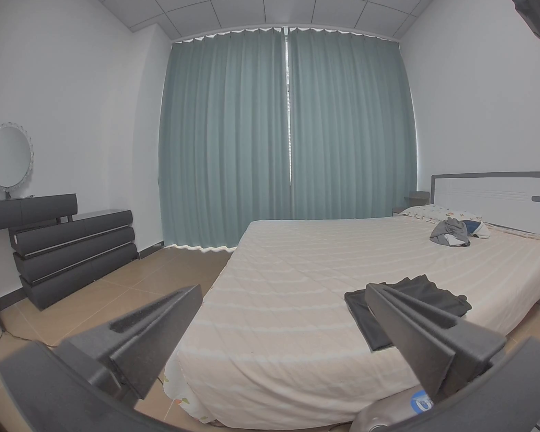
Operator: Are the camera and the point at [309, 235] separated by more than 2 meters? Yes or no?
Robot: no
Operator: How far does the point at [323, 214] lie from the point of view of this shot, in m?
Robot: 1.98
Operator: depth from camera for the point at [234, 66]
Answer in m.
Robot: 1.75
